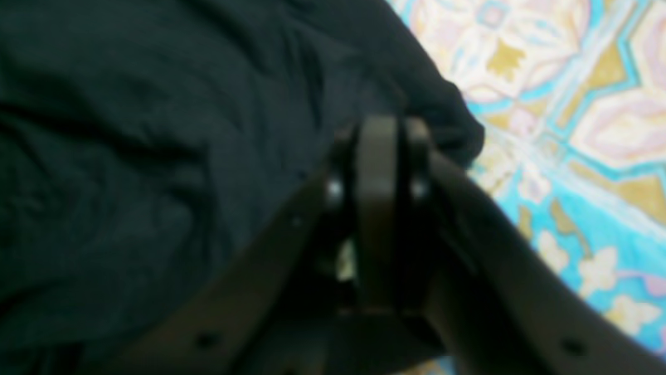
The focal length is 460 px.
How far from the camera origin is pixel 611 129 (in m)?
0.160

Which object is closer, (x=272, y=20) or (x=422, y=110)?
(x=422, y=110)

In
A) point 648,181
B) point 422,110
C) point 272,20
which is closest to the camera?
point 648,181

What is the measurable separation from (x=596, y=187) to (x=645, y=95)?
39 mm

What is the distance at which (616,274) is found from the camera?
15.1cm

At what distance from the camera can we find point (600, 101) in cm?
16.3

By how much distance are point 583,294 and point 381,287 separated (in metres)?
0.098

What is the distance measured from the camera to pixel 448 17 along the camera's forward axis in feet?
0.653

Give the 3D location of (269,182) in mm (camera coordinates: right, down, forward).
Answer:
(-28, -3, 208)

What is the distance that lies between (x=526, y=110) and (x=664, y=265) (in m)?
0.075

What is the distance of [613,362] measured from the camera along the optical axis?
52mm

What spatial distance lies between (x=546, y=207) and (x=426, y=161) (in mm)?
95

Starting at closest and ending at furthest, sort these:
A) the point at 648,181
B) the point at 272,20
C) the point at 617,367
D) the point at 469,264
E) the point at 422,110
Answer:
the point at 617,367 < the point at 469,264 < the point at 648,181 < the point at 422,110 < the point at 272,20

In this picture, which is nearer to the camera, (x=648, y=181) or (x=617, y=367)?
(x=617, y=367)

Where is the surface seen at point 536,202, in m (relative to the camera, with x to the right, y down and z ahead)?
(0.079, 0.006, 0.168)

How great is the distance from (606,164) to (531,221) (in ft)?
0.114

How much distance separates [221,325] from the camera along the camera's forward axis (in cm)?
6.4

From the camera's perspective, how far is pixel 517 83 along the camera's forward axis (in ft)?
0.589

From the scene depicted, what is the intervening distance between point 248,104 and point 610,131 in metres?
0.157

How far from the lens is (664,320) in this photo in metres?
0.142

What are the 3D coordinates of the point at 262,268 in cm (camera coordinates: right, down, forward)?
(-1.1, 1.3, 7.5)

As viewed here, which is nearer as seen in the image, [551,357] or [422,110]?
[551,357]

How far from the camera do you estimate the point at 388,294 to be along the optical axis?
3.97 inches
